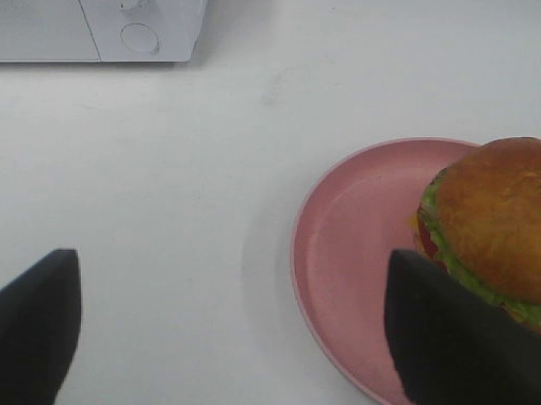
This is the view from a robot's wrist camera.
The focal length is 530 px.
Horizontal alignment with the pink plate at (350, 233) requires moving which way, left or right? right
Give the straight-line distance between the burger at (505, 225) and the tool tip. 20.3 centimeters
